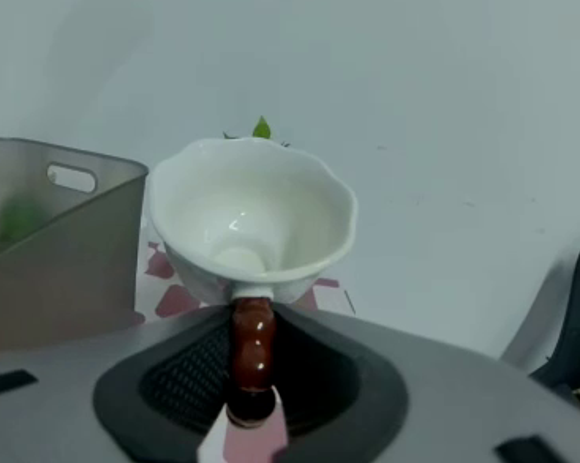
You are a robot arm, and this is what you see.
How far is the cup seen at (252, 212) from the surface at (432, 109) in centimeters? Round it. 51
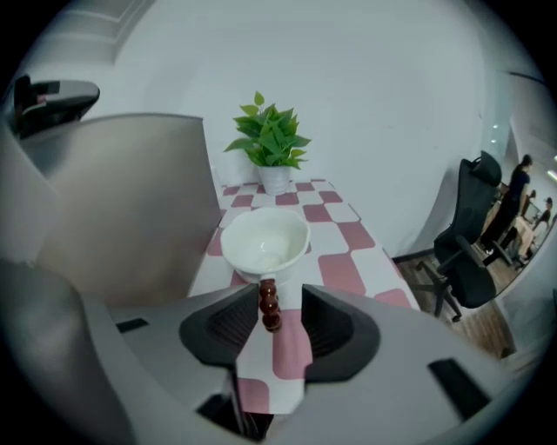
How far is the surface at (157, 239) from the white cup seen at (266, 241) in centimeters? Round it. 16
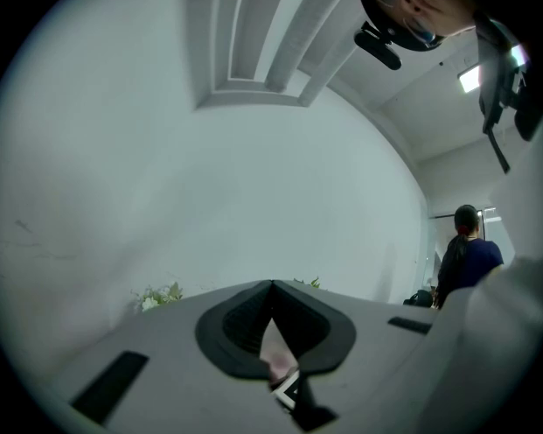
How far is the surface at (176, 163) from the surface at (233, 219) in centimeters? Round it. 34
